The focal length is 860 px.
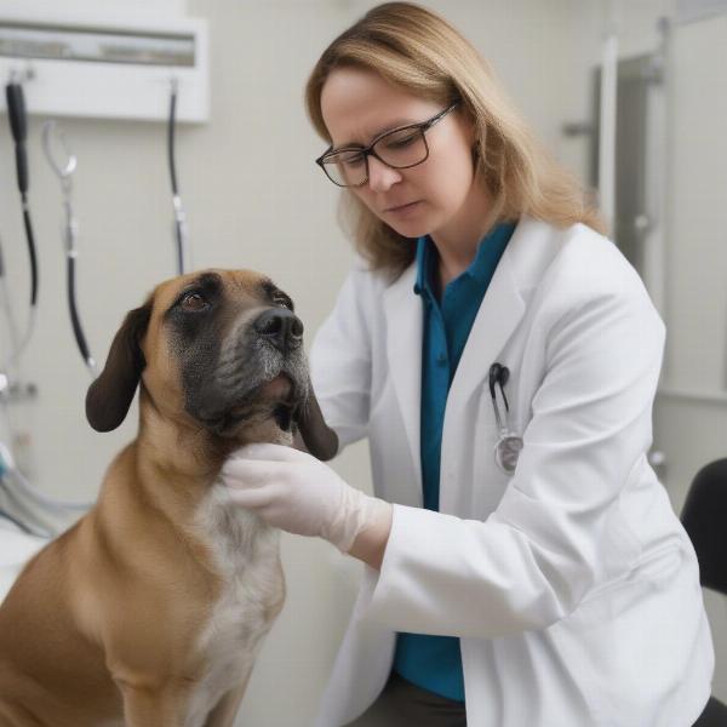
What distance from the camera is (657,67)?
6.48ft

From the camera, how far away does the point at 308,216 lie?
1.95 m

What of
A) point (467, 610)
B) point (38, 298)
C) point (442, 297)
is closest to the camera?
point (467, 610)

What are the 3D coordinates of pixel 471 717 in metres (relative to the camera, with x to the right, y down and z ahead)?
(0.13, 0.44, 1.06)

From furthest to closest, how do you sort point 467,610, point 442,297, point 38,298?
1. point 38,298
2. point 442,297
3. point 467,610

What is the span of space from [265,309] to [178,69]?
95cm

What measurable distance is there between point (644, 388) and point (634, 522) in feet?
0.64

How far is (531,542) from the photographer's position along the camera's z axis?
1003 millimetres

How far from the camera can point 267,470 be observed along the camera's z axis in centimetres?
98

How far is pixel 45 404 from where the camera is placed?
5.79 feet

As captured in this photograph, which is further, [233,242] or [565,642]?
[233,242]

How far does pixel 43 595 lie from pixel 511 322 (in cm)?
69

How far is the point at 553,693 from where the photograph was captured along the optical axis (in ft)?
3.43

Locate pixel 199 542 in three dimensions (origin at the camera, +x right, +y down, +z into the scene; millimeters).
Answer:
(-193, 210, 1008)

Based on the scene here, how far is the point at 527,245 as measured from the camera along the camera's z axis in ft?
3.84

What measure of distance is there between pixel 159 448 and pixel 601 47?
1597 mm

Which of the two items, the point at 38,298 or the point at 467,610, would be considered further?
the point at 38,298

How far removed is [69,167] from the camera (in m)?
1.57

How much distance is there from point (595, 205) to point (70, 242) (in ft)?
3.15

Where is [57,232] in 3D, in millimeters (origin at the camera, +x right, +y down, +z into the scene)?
(-619, -266, 1735)

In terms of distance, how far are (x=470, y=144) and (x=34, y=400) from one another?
3.51ft

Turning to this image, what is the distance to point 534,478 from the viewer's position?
1.01 m

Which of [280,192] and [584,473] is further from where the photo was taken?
[280,192]
